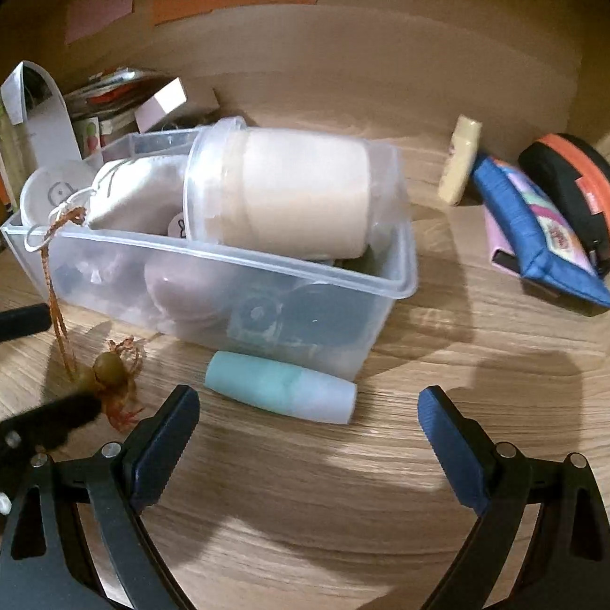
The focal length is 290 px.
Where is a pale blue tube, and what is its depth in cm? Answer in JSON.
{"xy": [281, 387], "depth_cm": 12.7}
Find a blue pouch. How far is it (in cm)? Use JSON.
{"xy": [542, 230], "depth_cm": 15.5}
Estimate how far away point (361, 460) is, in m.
0.119
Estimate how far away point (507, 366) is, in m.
0.151
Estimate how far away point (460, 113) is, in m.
0.236
